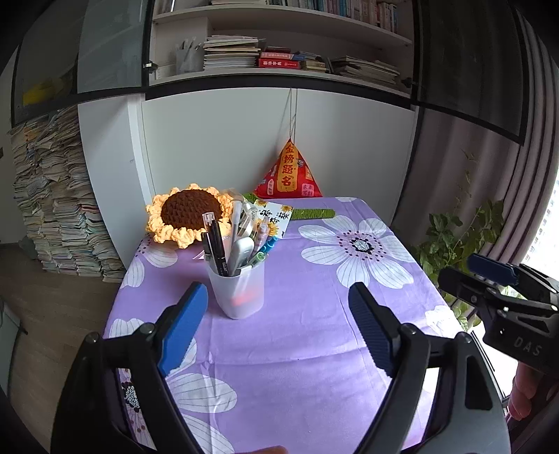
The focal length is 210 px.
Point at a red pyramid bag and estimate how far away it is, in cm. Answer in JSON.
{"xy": [288, 175], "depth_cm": 62.7}
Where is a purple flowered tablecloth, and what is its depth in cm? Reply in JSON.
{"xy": [314, 349], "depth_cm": 24.9}
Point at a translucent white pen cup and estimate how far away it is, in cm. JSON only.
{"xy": [239, 293], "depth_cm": 25.2}
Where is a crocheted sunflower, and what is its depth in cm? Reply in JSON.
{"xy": [189, 213], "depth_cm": 38.8}
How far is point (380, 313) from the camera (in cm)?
8.2
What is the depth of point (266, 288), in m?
0.336
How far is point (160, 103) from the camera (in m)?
0.532
